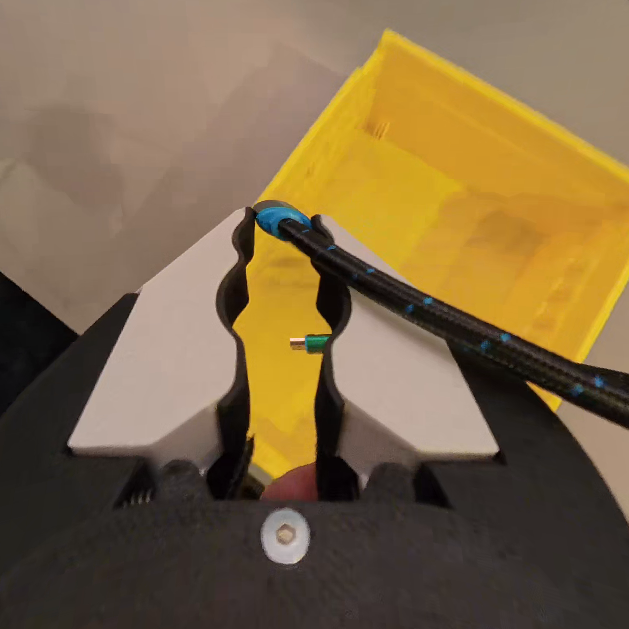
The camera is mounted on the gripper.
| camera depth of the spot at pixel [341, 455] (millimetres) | 81 |
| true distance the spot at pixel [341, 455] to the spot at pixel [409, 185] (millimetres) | 320 |
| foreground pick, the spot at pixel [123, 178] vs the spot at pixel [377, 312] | spot at pixel [377, 312] |
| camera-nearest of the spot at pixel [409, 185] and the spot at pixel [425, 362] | spot at pixel [425, 362] |
